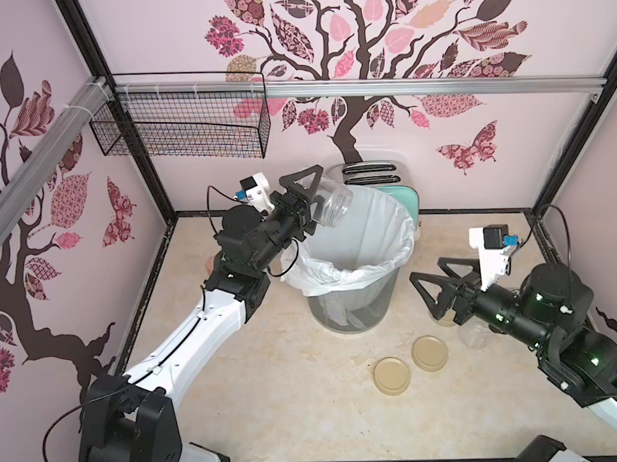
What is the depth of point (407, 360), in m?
0.925
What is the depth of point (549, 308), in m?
0.469
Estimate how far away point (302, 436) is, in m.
0.821
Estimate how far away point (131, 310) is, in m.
1.064
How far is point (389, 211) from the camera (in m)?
0.885
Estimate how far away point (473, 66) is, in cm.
93.7
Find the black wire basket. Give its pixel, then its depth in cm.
(171, 114), 96.2 cm
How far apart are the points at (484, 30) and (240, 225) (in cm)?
71.9
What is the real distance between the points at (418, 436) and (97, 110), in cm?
98.9
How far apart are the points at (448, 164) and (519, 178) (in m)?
0.245
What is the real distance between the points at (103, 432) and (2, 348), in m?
0.388
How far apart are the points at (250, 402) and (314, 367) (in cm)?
16.3
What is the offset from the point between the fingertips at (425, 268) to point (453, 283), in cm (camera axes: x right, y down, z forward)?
1.7, 1.6, -10.0
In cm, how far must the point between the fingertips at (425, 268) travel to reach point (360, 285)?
16.0
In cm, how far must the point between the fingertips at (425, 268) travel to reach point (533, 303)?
18.8
